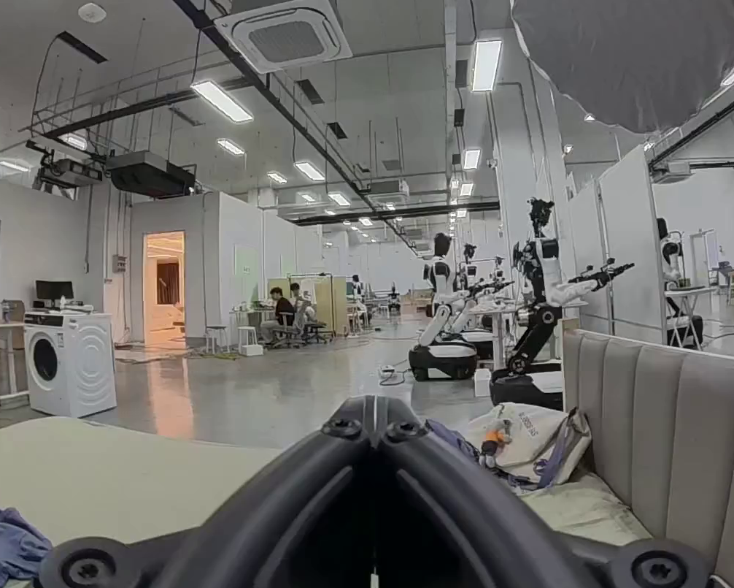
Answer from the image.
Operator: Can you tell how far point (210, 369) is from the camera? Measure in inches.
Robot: Looks like 217.1 in.
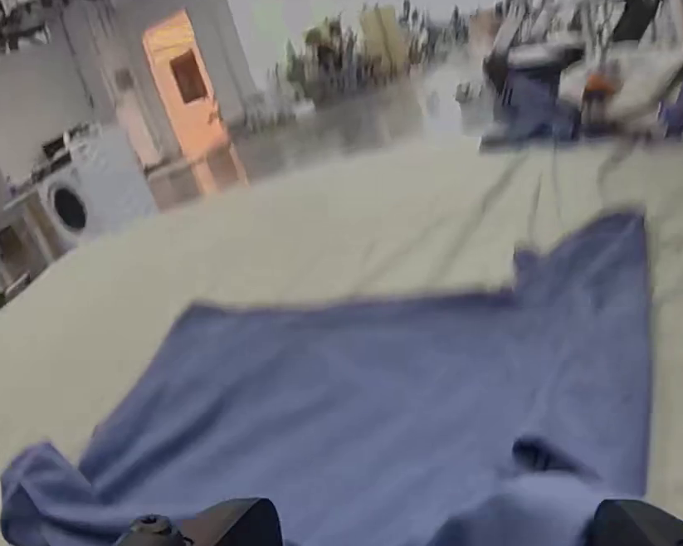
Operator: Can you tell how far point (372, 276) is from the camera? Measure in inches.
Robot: Looks like 22.1 in.
